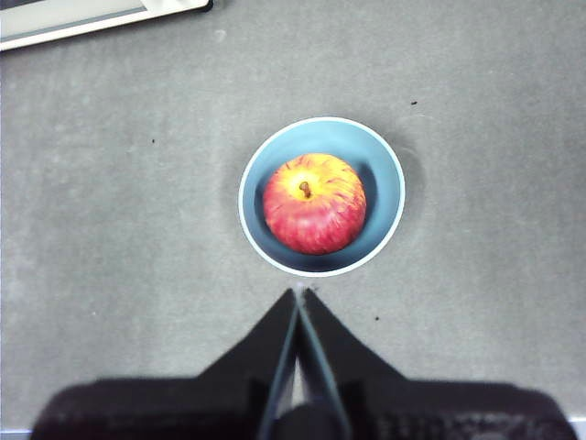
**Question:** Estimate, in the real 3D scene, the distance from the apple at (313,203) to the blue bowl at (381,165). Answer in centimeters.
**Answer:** 6.5 centimeters

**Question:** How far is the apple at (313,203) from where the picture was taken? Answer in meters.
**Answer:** 0.282 meters

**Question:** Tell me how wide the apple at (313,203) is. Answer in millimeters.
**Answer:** 74 millimeters

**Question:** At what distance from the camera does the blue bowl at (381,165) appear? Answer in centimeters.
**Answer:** 30.9 centimeters

